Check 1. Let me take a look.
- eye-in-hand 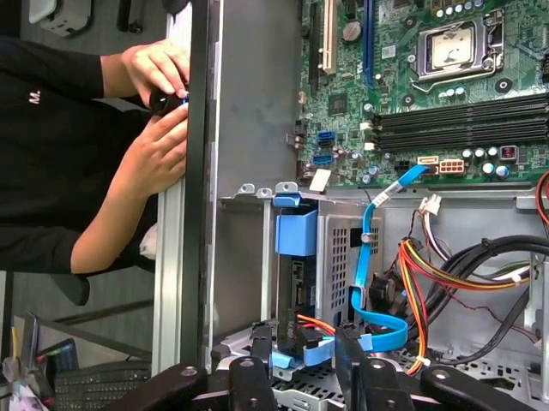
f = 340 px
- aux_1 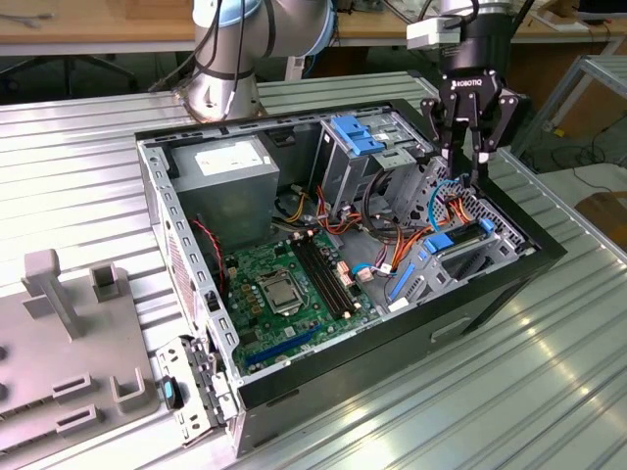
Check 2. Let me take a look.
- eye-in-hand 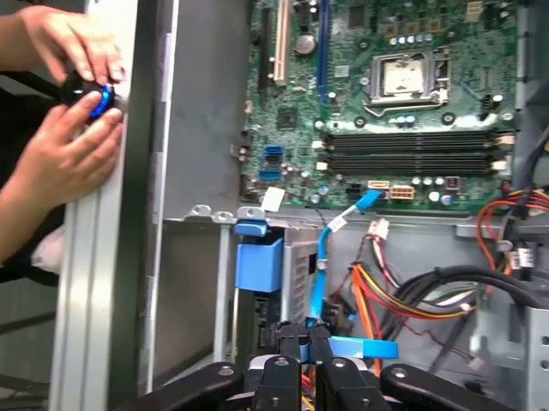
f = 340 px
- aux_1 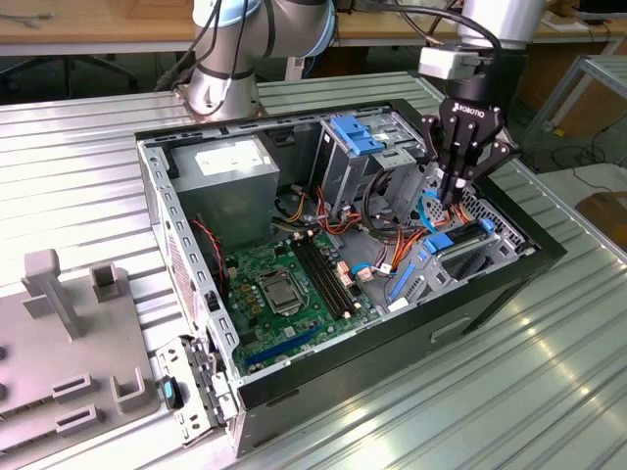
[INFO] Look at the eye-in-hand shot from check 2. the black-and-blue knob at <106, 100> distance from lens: 420 millimetres
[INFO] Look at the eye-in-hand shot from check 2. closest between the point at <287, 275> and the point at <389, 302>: the point at <287, 275>
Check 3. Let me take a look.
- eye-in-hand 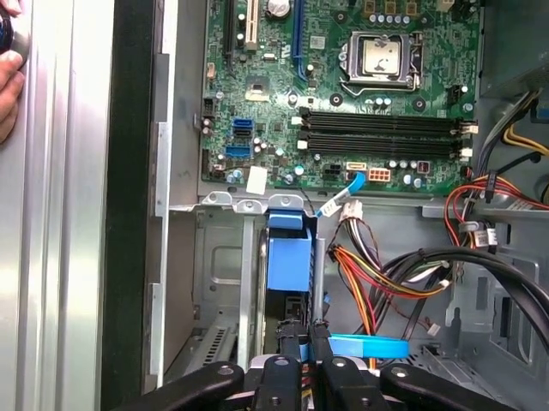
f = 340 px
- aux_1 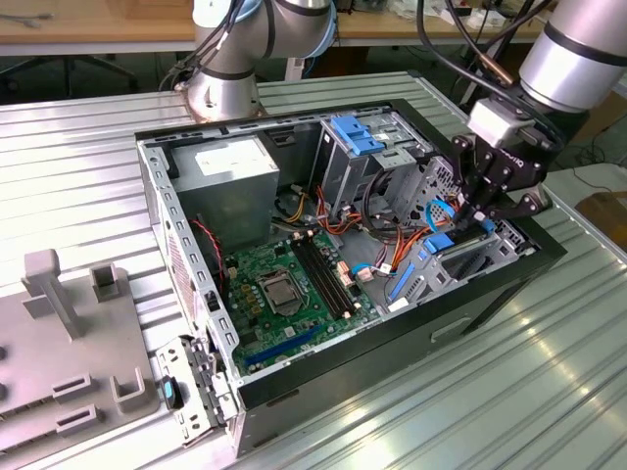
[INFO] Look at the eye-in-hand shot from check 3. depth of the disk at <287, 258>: 173 millimetres
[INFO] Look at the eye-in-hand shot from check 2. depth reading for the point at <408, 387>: 102 millimetres
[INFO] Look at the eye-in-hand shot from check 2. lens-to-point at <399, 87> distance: 307 millimetres
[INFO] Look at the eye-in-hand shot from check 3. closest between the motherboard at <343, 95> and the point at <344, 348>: the point at <344, 348>
